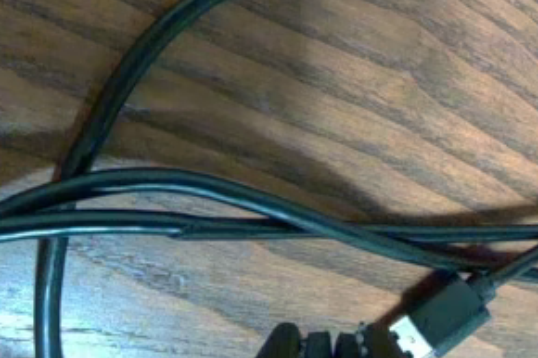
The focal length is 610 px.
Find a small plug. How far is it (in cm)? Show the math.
Pixel: (449, 314)
Edges: (427, 298), (461, 340)
Size in pixels = sqrt((461 - 427)^2 + (340 - 298)^2) = 54 px
Actual size: about 1.4 cm
Depth = focal length * actual size / size in pixels = 610 * 1.4 / 54 = 15.8 cm
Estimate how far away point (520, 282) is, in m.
0.178
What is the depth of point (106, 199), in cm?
11.6
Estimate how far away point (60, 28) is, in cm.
10.5
